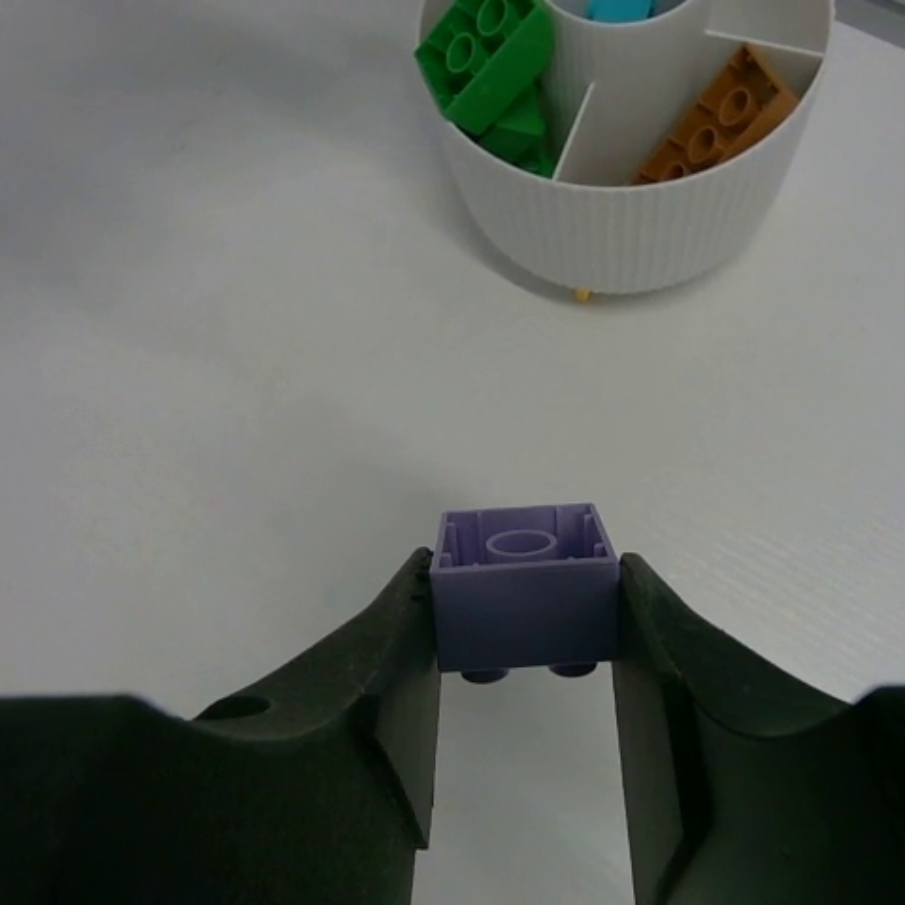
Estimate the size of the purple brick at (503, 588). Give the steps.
Actual size ~ 3.1 cm
Opposite edges: (433, 592), (617, 583)
Size in the image = sqrt((617 - 433)**2 + (592 - 583)**2) = 184 px
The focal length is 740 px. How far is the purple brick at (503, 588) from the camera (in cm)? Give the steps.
Distance = focal length * actual size / size in the image = 740 * 3.1 / 184 = 12.5 cm
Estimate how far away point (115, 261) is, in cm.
36.4
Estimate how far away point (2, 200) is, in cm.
38.1
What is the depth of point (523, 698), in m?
0.287
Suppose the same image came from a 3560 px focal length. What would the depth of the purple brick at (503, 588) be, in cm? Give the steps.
Distance = focal length * actual size / size in the image = 3560 * 3.1 / 184 = 60.0 cm
